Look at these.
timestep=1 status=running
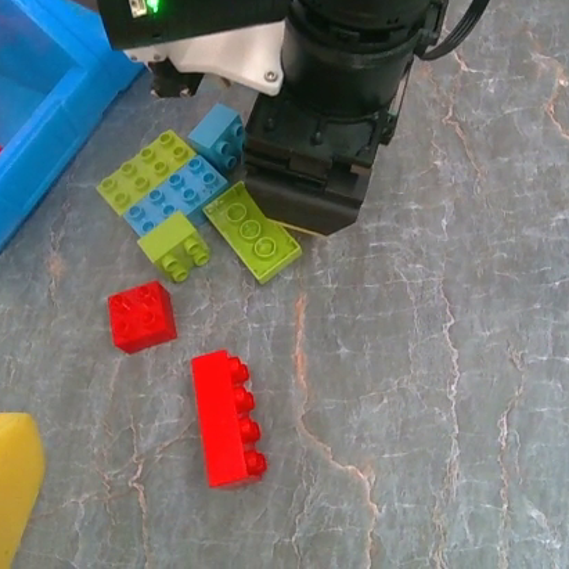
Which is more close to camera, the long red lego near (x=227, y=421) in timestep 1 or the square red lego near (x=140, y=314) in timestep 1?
Comparing the long red lego near (x=227, y=421) in timestep 1 and the square red lego near (x=140, y=314) in timestep 1, the smaller distance from the camera belongs to the long red lego.
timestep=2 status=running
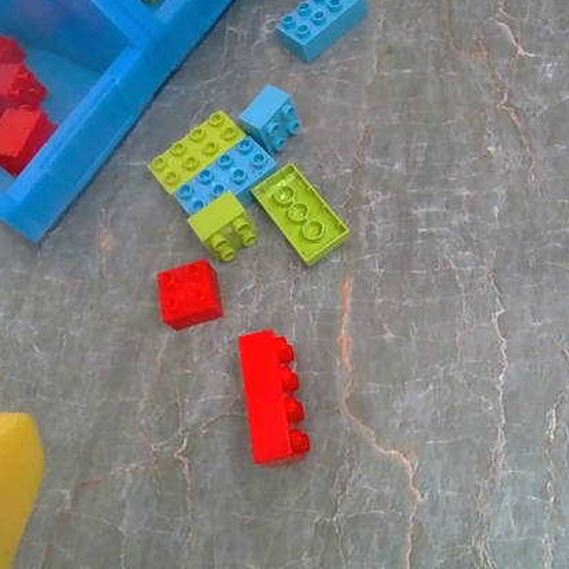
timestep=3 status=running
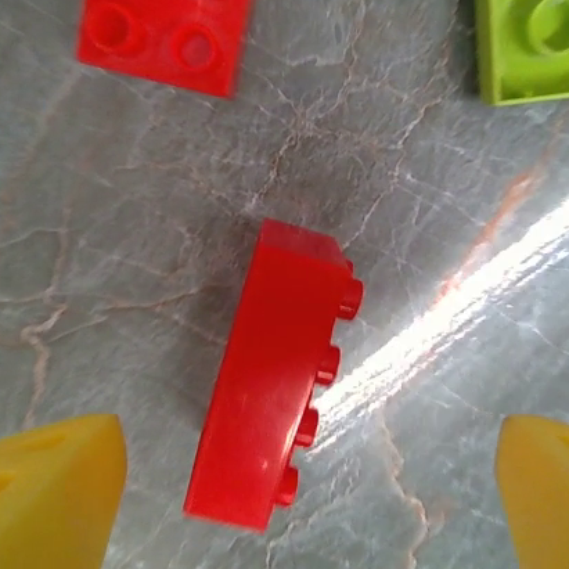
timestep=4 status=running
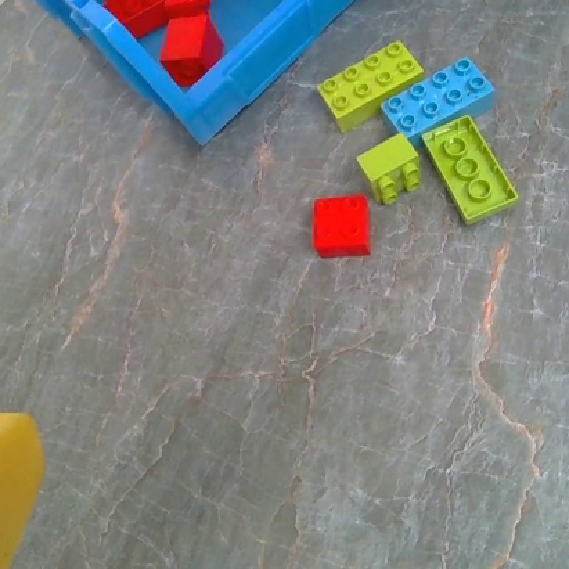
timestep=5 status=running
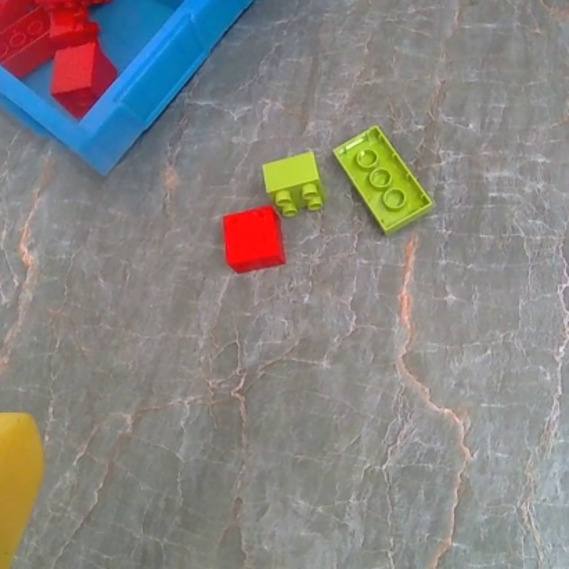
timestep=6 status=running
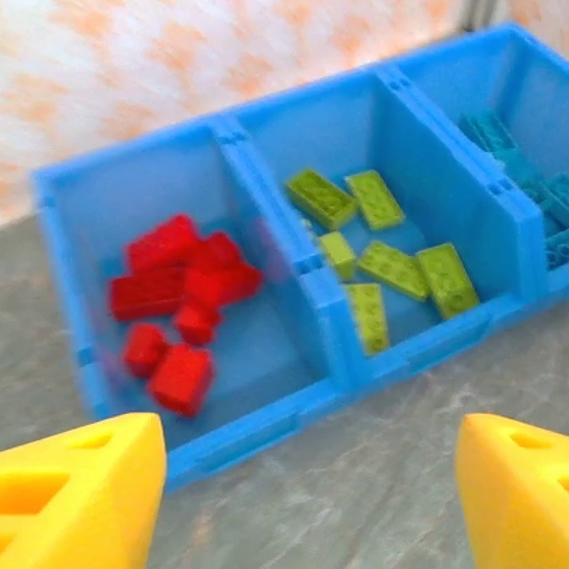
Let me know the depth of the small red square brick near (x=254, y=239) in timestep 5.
The distance from the camera to the small red square brick near (x=254, y=239) in timestep 5 comes out to 320 millimetres.
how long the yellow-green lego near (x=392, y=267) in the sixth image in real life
In real life, the yellow-green lego near (x=392, y=267) in the sixth image is about 62 millimetres long.
